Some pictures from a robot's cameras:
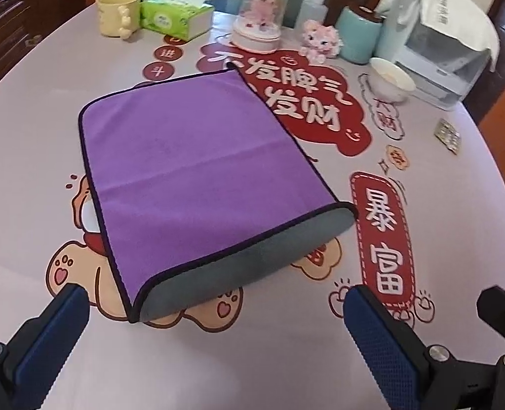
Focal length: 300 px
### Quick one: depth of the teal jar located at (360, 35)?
23.6 in

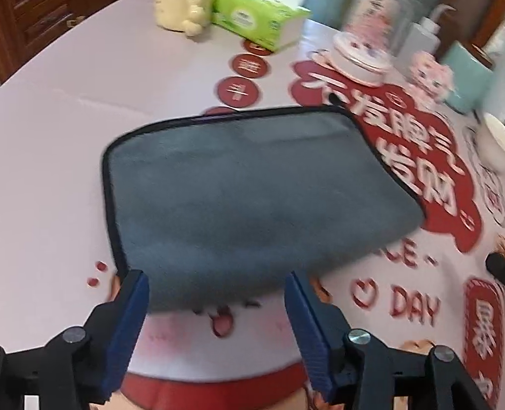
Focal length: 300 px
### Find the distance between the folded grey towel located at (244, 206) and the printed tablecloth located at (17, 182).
8.6 in

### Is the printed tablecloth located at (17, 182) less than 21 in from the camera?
yes

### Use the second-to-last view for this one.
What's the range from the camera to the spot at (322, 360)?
11.4 in

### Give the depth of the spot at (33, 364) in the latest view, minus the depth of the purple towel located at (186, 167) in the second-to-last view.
-12.3 in

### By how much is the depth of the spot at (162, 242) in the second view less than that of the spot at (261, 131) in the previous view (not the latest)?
8.9 in

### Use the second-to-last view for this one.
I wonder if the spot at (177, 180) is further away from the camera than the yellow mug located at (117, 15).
no

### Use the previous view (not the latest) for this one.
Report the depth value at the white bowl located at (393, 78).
22.9 in

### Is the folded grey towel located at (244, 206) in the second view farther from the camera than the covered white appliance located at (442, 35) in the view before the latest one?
no

